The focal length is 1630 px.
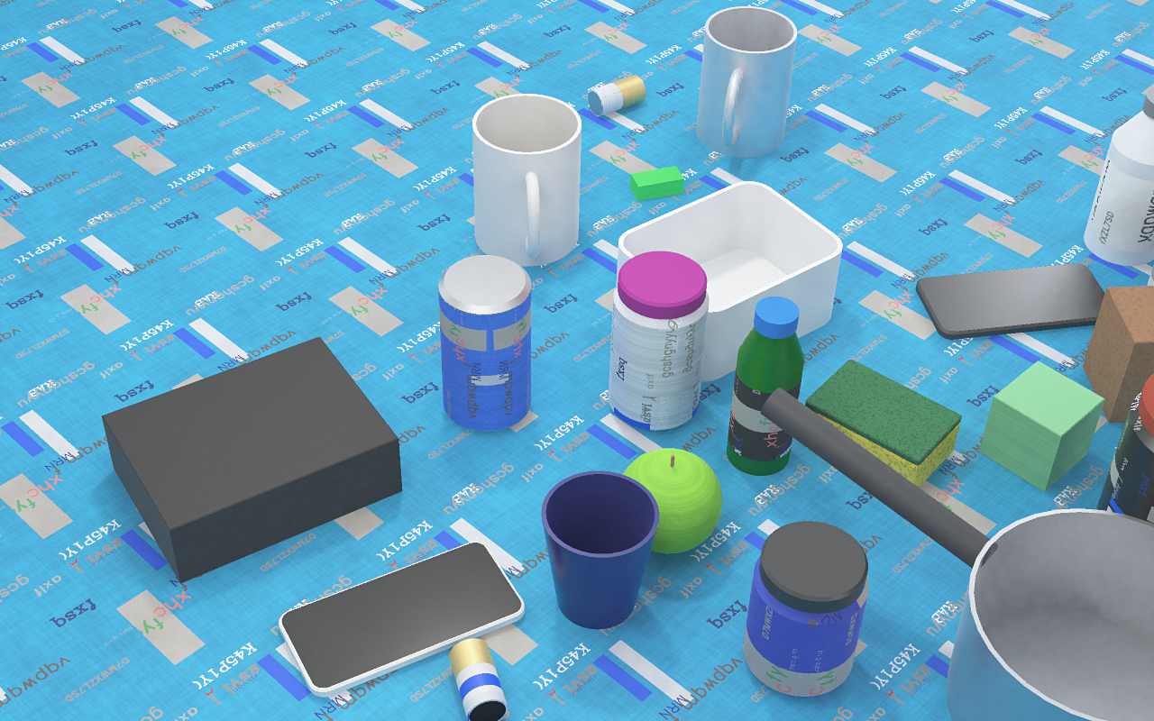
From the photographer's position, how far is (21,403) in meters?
1.228

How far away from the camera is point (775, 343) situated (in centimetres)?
111.6

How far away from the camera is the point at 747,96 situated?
1.451 meters

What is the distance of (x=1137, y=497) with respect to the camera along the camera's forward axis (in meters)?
1.052

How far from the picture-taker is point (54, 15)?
65.16 inches

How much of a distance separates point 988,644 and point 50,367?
0.733 meters

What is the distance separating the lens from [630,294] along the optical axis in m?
1.146

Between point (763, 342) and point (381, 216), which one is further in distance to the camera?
point (381, 216)

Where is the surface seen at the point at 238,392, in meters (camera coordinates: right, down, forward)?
(-0.241, 0.023, 1.163)

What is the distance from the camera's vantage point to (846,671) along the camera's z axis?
3.402 feet

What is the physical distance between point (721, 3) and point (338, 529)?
2.669ft

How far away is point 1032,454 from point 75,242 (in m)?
0.795

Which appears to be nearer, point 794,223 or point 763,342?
point 763,342

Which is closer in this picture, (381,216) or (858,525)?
(858,525)

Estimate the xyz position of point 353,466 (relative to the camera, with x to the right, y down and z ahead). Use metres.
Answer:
(-0.154, 0.073, 1.125)

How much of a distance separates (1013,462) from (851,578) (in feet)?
0.852

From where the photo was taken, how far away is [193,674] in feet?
3.425
